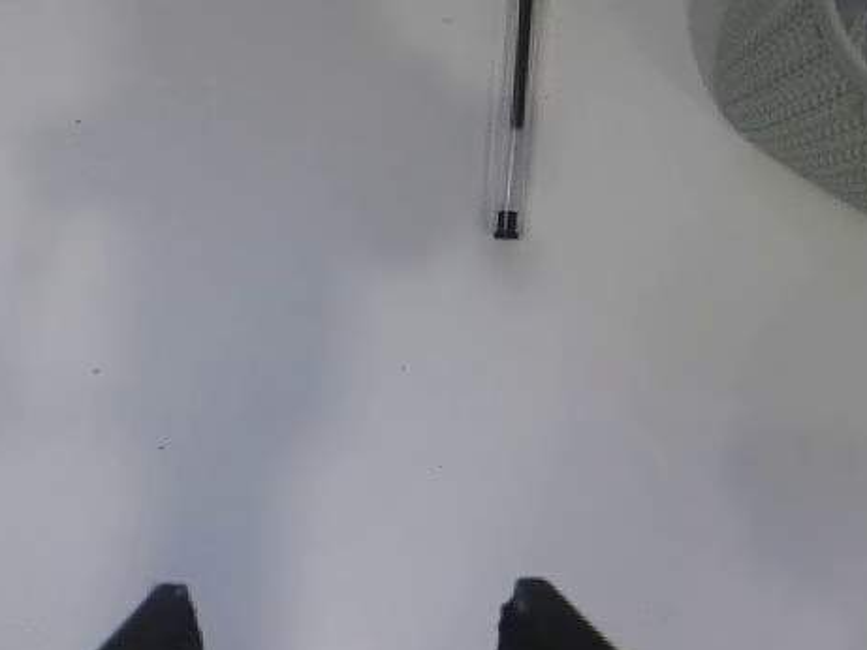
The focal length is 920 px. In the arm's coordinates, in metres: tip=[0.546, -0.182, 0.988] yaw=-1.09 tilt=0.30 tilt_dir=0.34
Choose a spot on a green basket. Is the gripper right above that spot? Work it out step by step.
Green basket: at (796, 89)
Going straight down, the gripper lands at: (311, 416)
Gap right in the picture ≈ 0.134 m
Gap up in the picture ≈ 0.096 m
Picture right, in the arm's axes = (cos(yaw), sin(yaw)) = (cos(-1.09), sin(-1.09)) = (0.462, -0.887)
Picture up, in the arm's axes = (-sin(yaw), cos(yaw)) = (0.887, 0.462)
Move = gap right * picture right + gap up * picture up = 0.134 * (0.462, -0.887) + 0.096 * (0.887, 0.462) = (0.147, -0.075) m
New position = tip + move = (0.546, -0.182) + (0.147, -0.075) = (0.693, -0.257) m
Distance to move = sqrt(0.147^2 + (-0.075)^2) = 0.165 m
Lined up (within 0.02 m)? 0.165 >= 0.02, so no
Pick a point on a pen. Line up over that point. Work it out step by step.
Pen: at (512, 136)
Going straight down, the gripper lands at: (311, 416)
Gap right in the picture ≈ 0.069 m
Gap up in the picture ≈ 0.094 m
Picture right, in the arm's axes = (cos(yaw), sin(yaw)) = (cos(-1.09), sin(-1.09)) = (0.462, -0.887)
Picture up, in the arm's axes = (-sin(yaw), cos(yaw)) = (0.887, 0.462)
Move = gap right * picture right + gap up * picture up = 0.069 * (0.462, -0.887) + 0.094 * (0.887, 0.462) = (0.115, -0.018) m
New position = tip + move = (0.546, -0.182) + (0.115, -0.018) = (0.661, -0.200) m
Distance to move = sqrt(0.115^2 + (-0.018)^2) = 0.116 m
Lined up to begin with (within 0.02 m)? 0.116 >= 0.02, so no
